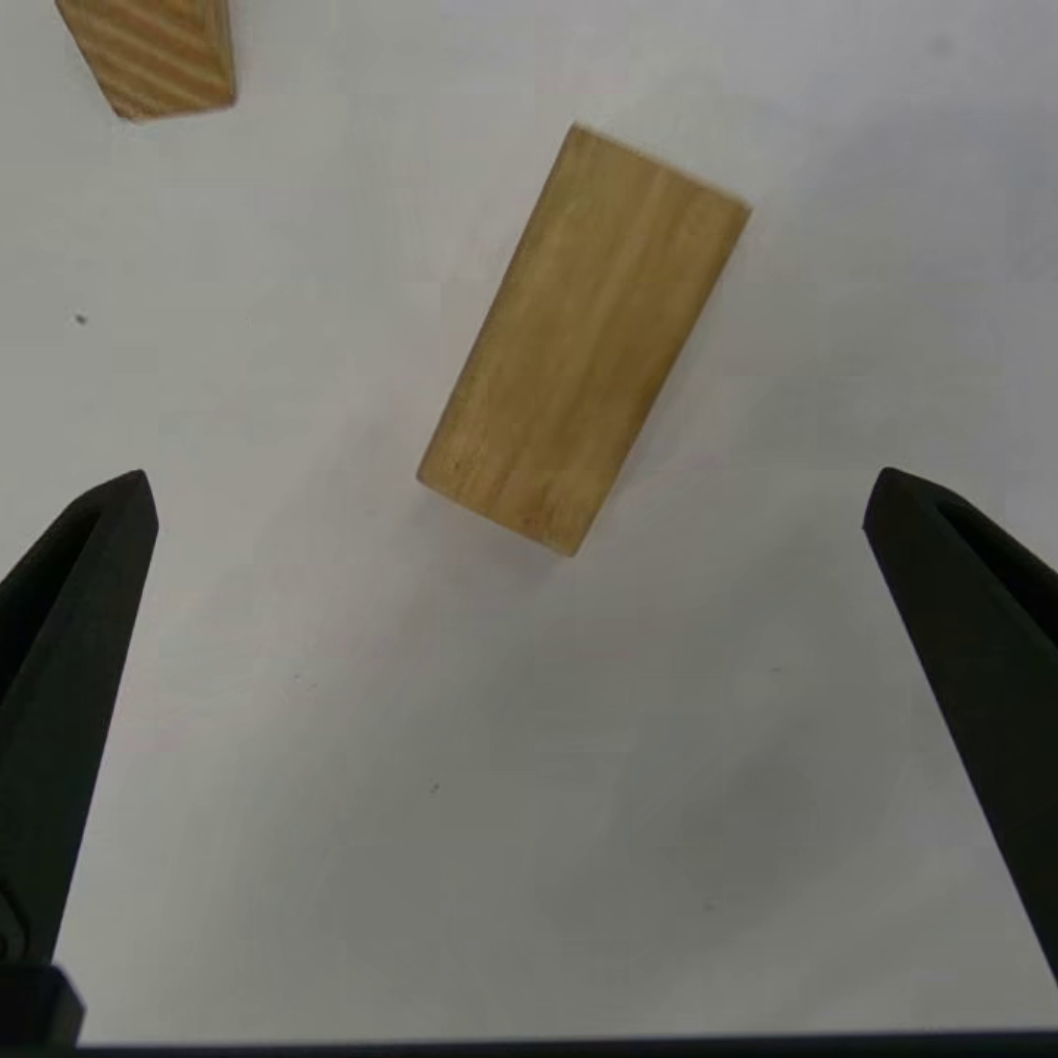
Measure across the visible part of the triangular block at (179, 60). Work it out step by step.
Real span ≈ 2.7 cm
Edges: (84, 60), (234, 60)
Span in the image = 234 − 84 = 150 px
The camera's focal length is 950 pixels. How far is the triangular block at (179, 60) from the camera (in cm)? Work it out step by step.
Distance from the camera = focal length × real span ÷ span in the image = 950 × 2.7 ÷ 150 = 17.1 cm
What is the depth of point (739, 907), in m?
0.20
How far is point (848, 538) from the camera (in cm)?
17.3
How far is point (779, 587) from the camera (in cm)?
17.8
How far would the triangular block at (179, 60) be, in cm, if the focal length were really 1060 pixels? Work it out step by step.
Distance from the camera = focal length × real span ÷ span in the image = 1060 × 2.7 ÷ 150 = 19.1 cm
